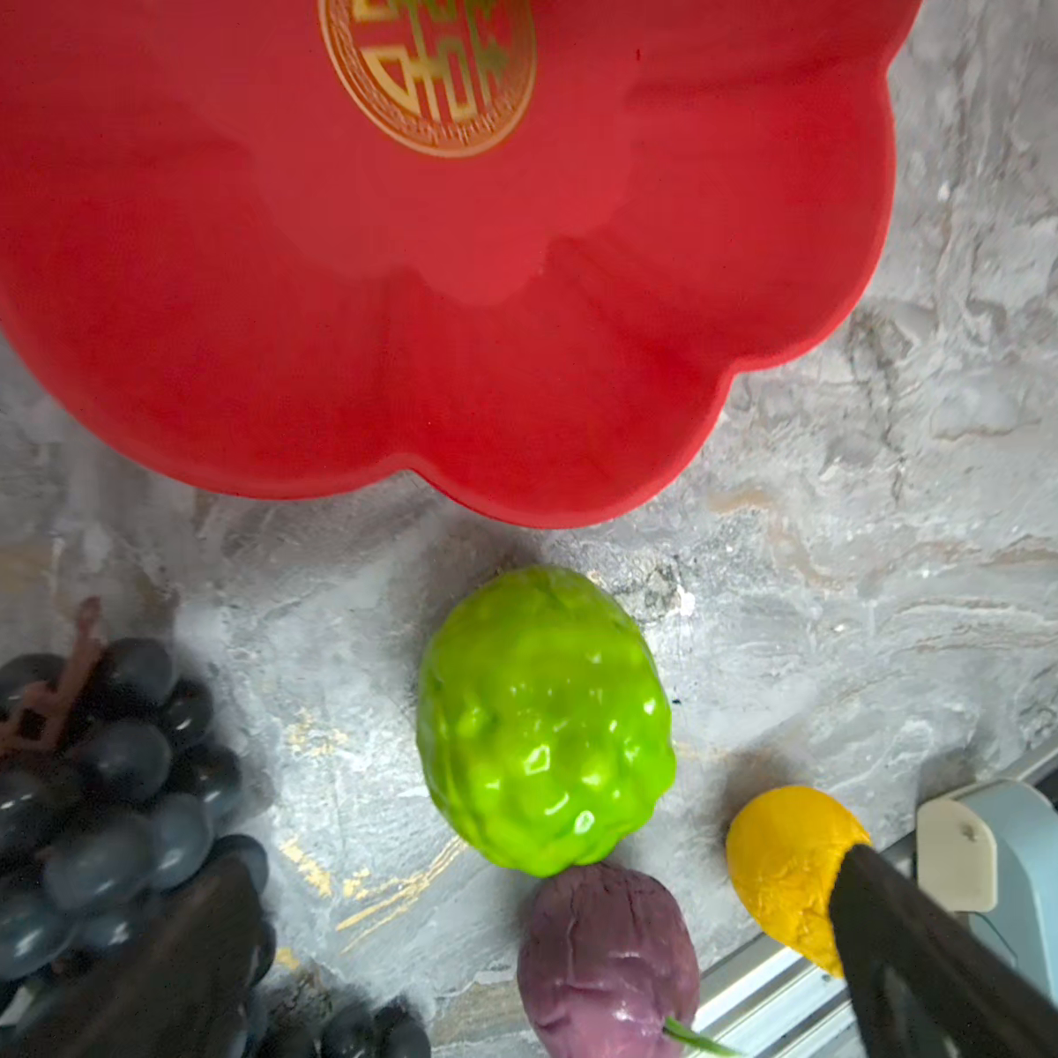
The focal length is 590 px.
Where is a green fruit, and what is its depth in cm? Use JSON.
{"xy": [544, 711], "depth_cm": 13.2}
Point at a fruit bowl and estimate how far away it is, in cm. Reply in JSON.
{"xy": [356, 240], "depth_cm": 16.6}
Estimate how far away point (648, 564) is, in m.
0.212
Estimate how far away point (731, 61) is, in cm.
18.0
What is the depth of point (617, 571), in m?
0.209
